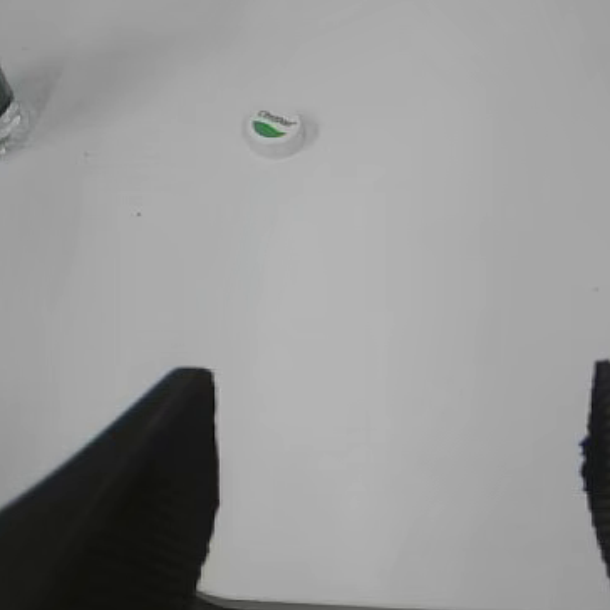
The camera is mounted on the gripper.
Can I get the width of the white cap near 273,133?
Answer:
About 3.5 cm, judging by the image.
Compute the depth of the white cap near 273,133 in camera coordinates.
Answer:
The camera is 48.3 cm from the white cap near 273,133.
